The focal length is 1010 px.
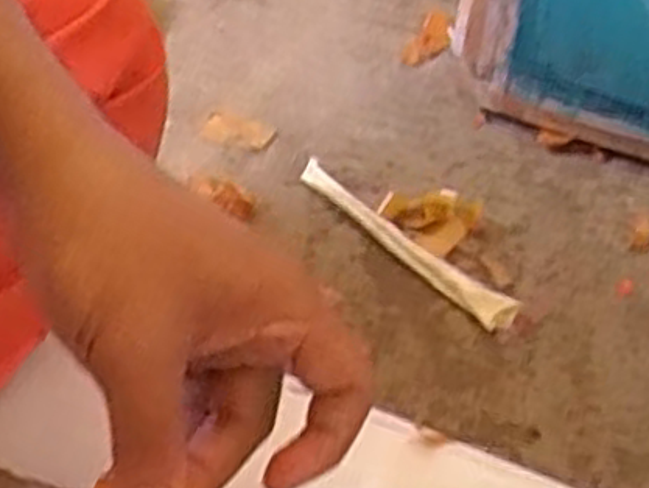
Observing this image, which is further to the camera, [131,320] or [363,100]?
[363,100]

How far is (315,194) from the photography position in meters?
0.639

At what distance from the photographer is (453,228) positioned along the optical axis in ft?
1.978

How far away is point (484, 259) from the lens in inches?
23.58

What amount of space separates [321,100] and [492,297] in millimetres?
214

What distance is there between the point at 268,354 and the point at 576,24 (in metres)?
0.395

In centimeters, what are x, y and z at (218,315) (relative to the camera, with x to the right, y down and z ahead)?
(-3.3, 2.2, 32.3)

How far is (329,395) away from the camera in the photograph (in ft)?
1.113

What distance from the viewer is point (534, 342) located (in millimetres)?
552

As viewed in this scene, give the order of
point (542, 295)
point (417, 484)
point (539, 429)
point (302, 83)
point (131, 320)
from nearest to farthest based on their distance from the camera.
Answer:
1. point (131, 320)
2. point (417, 484)
3. point (539, 429)
4. point (542, 295)
5. point (302, 83)

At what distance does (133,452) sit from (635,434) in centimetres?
29.4

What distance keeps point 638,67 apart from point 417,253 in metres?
0.185

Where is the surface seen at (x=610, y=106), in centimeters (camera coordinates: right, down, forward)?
(18.4, -8.8, 63.1)

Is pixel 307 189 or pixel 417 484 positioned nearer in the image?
pixel 417 484

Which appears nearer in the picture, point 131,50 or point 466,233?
point 131,50

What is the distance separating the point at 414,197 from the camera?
62.1 centimetres

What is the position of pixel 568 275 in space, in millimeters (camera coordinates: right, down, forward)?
(144, 18, 585)

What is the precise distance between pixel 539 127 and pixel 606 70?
2.22 inches

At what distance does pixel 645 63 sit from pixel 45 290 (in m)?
0.428

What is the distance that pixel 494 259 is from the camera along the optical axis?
59.9cm

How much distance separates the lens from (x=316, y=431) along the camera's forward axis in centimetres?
34.3

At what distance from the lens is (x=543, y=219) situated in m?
0.615

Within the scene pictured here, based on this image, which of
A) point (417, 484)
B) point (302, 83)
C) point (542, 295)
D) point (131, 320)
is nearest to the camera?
point (131, 320)
